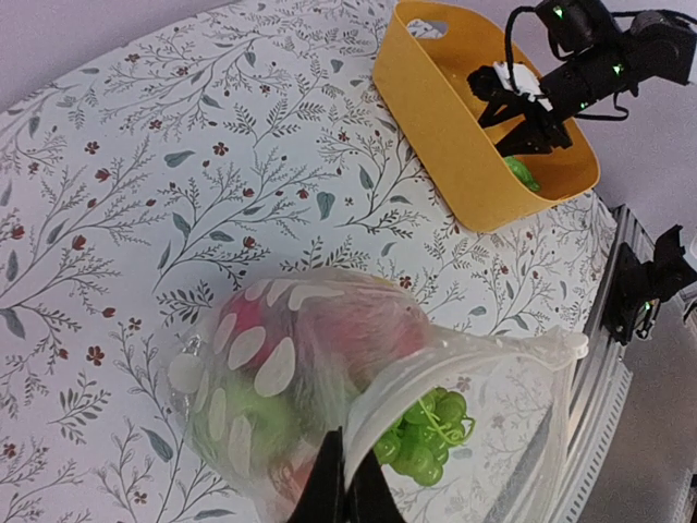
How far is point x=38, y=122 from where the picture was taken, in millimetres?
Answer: approximately 302 millimetres
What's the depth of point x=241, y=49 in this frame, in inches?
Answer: approximately 16.7 inches
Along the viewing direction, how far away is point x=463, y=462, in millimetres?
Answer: approximately 322 millimetres
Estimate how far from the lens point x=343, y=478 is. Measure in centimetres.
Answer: approximately 7.0 centimetres
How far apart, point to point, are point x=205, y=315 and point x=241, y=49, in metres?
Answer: approximately 0.346 metres
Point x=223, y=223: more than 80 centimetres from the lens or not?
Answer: nope
